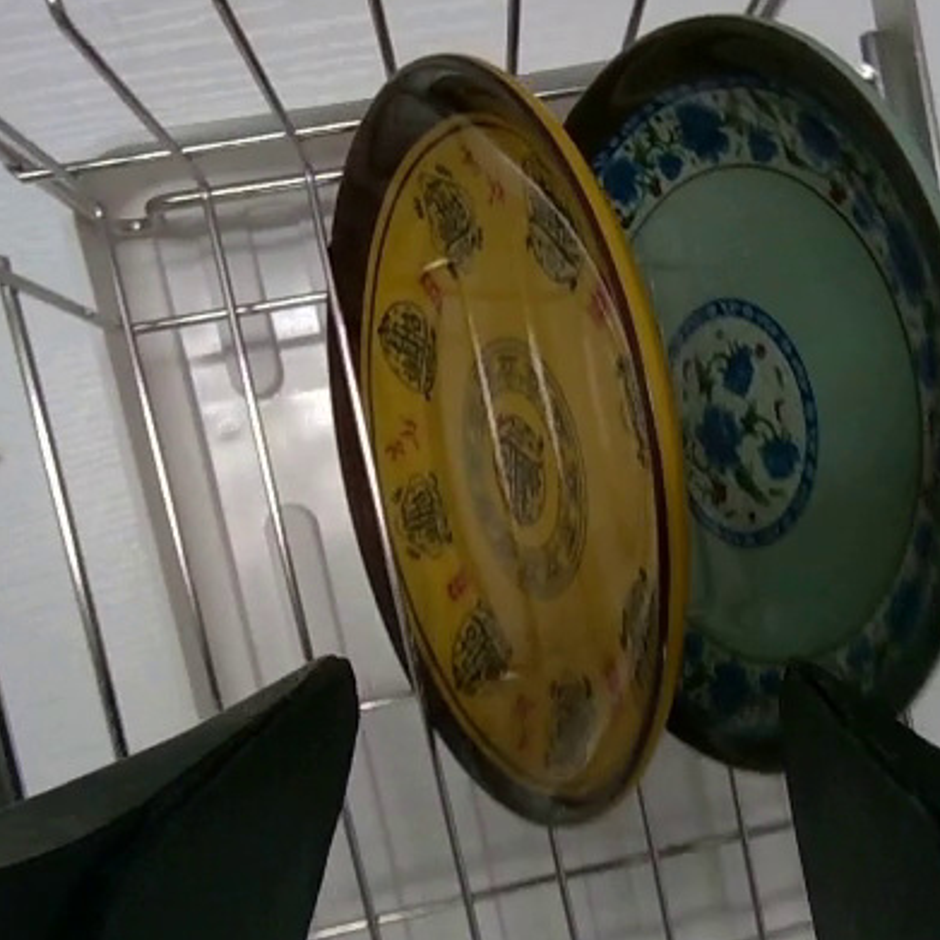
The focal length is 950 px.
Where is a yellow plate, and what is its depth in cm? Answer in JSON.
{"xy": [486, 277], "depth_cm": 19.6}
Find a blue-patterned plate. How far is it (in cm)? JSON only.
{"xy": [784, 217], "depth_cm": 18.0}
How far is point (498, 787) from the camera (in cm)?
21.4
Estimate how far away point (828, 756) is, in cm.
11.7
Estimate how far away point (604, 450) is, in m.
0.170
